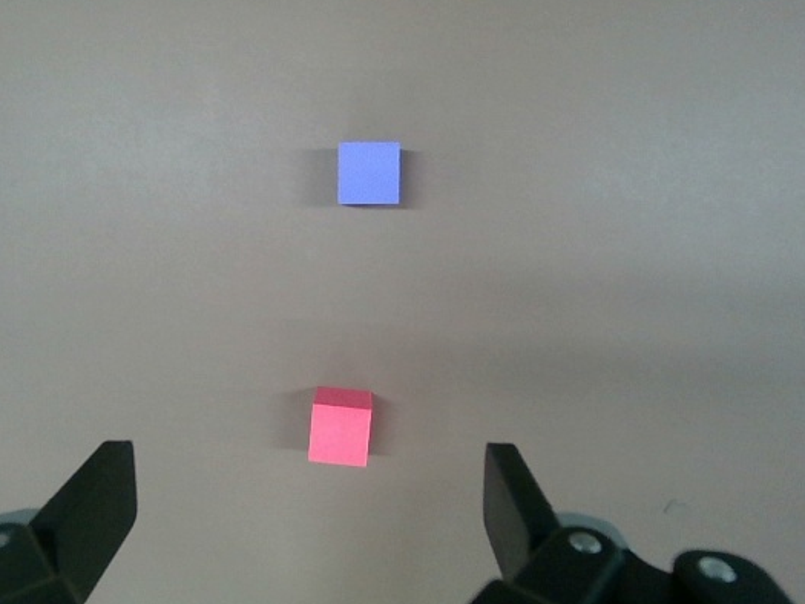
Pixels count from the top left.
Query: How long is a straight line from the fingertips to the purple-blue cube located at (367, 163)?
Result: 17.6 in.
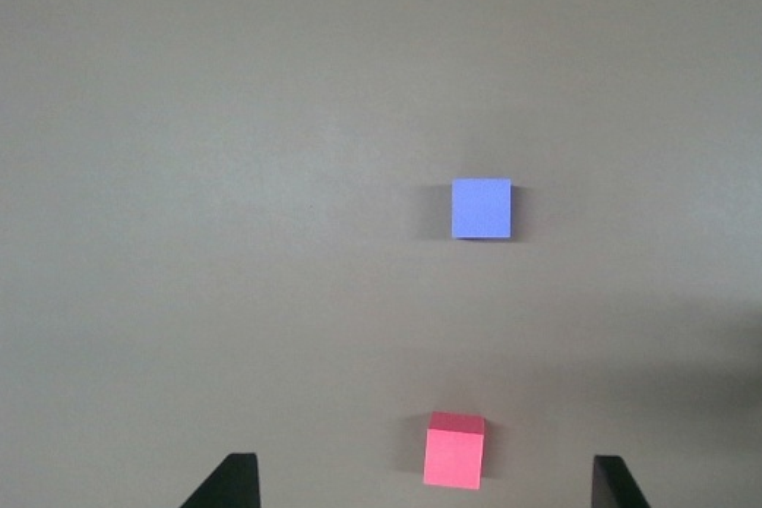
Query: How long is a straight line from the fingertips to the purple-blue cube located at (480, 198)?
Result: 17.5 in.
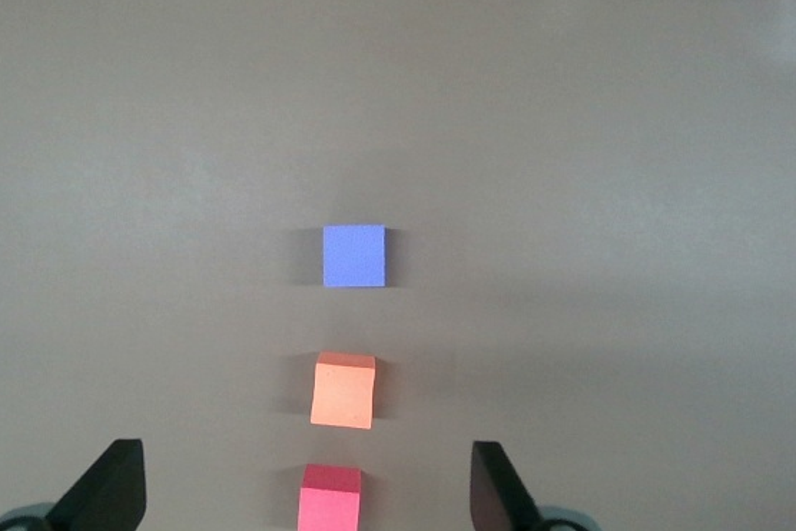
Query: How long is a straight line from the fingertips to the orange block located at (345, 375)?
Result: 15.4 in.
